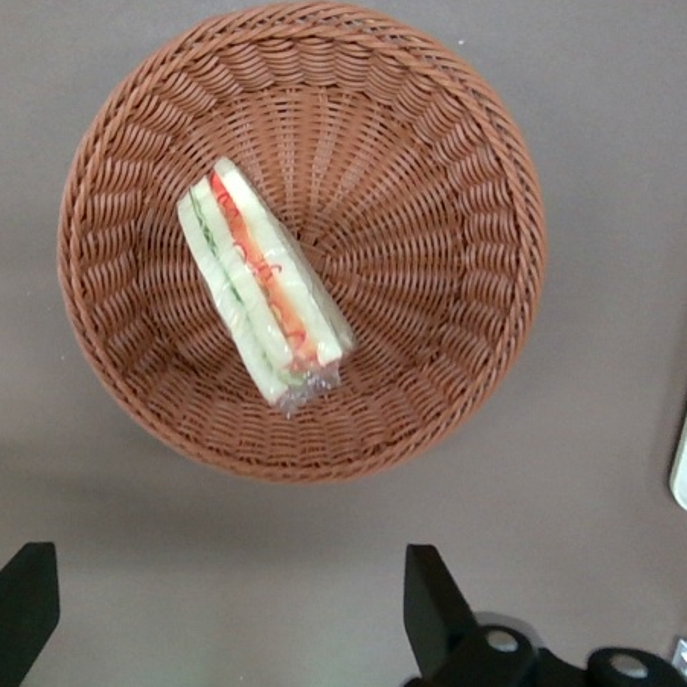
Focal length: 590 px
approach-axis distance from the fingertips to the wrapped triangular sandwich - 16.7 centimetres
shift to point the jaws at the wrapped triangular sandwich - 0.4 centimetres right; 6.6 centimetres up
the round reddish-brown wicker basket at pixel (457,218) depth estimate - 38.1 centimetres
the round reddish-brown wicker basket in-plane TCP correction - 12.8 centimetres right; 10.8 centimetres up
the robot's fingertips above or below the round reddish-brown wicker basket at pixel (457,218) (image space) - below
